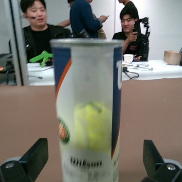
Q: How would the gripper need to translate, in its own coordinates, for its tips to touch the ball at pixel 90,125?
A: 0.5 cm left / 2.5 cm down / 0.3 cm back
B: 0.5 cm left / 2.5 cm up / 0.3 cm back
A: B
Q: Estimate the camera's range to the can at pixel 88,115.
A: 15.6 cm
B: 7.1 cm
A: A
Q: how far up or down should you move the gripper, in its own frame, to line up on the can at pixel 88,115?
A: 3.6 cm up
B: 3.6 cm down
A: A
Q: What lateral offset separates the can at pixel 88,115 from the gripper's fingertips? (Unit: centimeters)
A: 0.6 cm left
